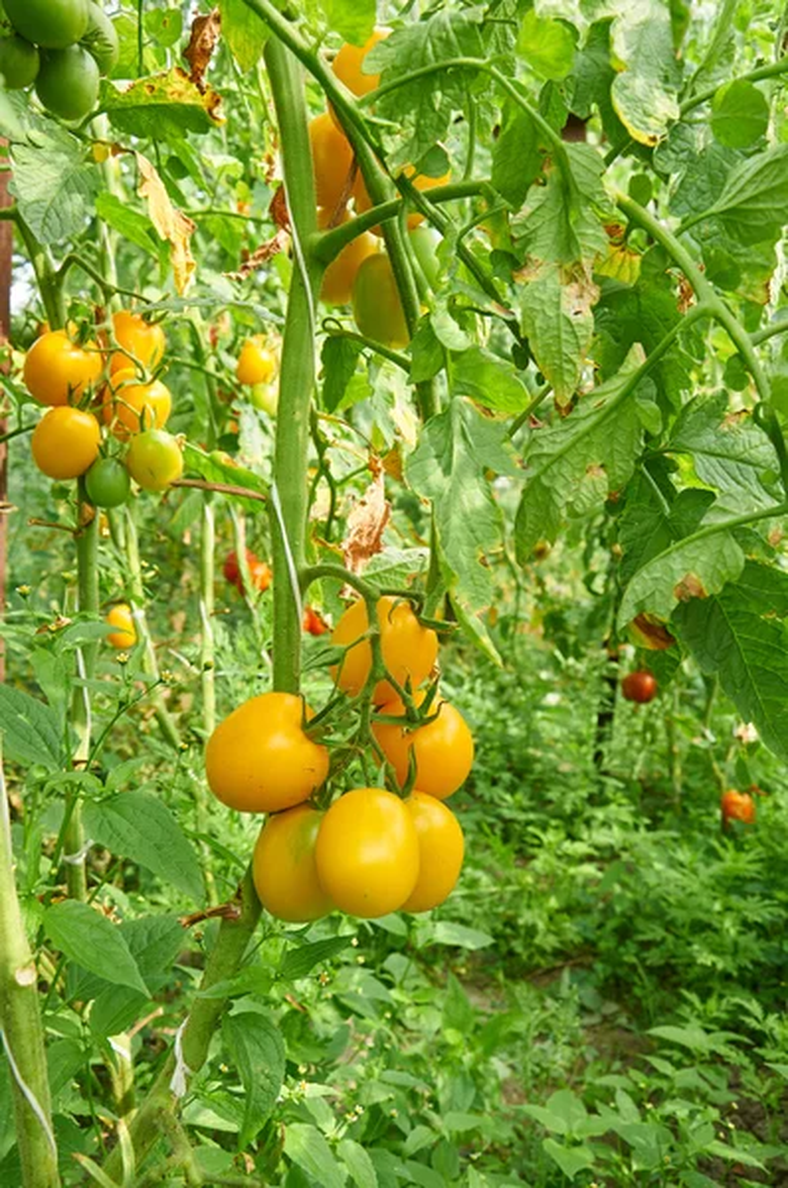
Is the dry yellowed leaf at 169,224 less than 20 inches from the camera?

no

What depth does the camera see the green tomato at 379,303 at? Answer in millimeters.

836 millimeters

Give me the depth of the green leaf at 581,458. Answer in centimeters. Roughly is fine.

72 centimeters

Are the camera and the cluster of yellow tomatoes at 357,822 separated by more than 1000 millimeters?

no

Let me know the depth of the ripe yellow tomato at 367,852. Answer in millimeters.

711 millimeters

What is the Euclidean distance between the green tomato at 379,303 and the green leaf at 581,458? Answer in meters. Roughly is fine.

0.17 meters

